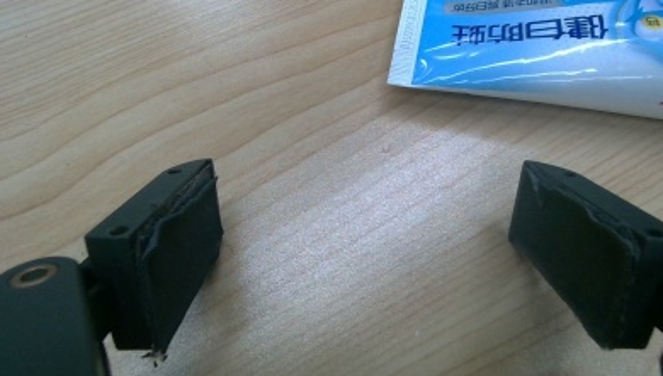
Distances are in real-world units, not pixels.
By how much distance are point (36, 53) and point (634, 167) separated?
0.205 meters

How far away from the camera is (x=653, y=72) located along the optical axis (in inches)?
3.86

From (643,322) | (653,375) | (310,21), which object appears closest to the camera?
(643,322)

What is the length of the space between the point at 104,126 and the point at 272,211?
0.063 m

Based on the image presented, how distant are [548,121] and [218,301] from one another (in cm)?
11.6

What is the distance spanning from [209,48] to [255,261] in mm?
80

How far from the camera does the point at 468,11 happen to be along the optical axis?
4.66 inches

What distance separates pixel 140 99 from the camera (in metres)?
0.123

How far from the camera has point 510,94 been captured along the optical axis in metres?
0.109

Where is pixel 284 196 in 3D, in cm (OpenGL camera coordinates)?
(-1.4, -0.2, -10.9)

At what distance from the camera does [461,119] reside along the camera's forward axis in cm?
12.0

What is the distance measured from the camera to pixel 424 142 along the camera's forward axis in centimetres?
11.7

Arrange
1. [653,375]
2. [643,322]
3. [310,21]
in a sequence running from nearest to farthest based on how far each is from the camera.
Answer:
[643,322] < [653,375] < [310,21]

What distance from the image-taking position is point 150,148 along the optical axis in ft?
0.379

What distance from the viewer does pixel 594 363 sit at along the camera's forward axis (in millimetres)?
90

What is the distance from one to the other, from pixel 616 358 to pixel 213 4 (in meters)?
0.171

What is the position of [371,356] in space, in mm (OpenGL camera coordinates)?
(10, -42, -91)

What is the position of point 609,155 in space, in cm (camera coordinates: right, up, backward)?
(8.9, 1.0, -11.4)

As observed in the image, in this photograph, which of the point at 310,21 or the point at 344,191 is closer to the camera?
the point at 344,191

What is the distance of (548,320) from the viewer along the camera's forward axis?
0.310ft

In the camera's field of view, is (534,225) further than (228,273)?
No

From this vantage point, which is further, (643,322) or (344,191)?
(344,191)
